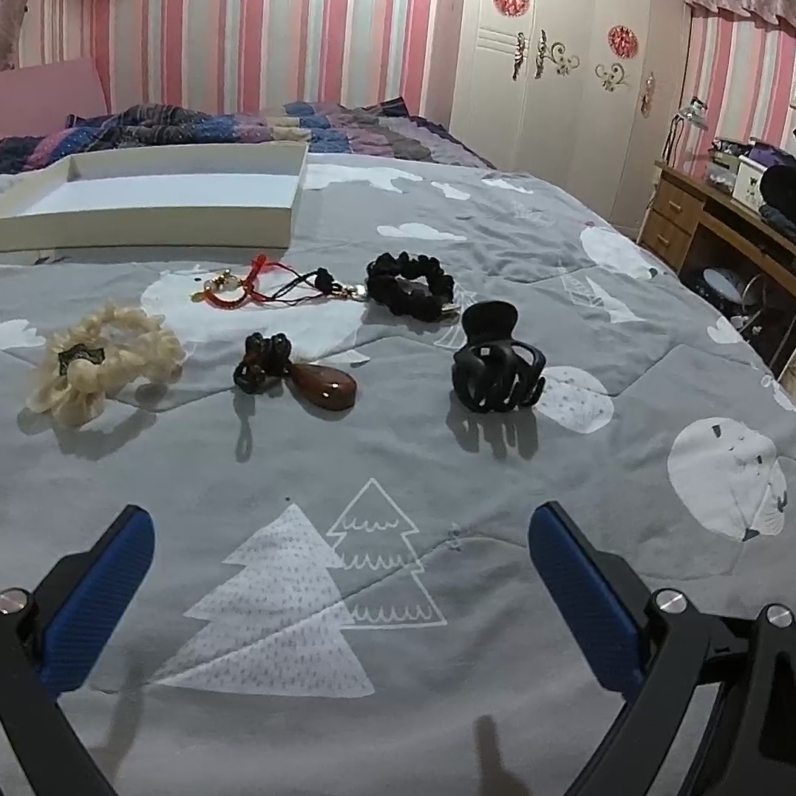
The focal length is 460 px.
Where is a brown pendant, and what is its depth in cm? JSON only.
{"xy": [331, 389], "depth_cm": 21.8}
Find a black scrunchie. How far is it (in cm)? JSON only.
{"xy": [389, 279], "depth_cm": 28.5}
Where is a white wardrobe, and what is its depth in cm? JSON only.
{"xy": [561, 21], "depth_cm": 177.8}
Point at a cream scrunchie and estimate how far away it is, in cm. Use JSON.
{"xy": [117, 335], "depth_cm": 23.0}
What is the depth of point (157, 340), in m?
0.205
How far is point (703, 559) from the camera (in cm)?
15.1
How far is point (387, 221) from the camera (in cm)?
41.6
